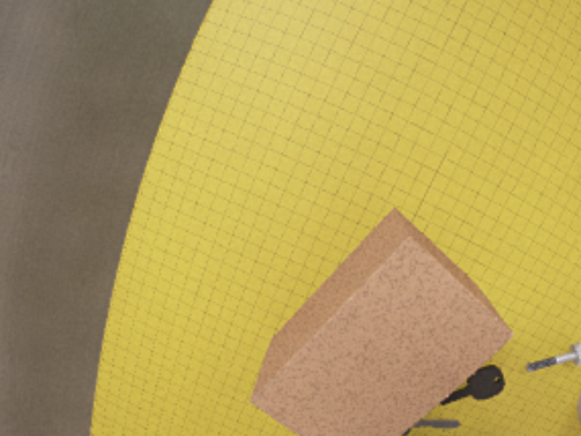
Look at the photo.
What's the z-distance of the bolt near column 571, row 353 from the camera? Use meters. Close to 0.22 m.
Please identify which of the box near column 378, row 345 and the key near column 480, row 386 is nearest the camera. The box is closer to the camera.
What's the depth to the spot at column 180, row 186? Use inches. It's roughly 9 in from the lens.
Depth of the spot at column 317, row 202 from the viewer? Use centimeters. About 23 cm.
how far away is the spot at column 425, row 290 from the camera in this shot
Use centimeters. Depth: 17 cm.
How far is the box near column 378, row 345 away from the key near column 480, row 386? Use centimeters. It's about 11 cm.
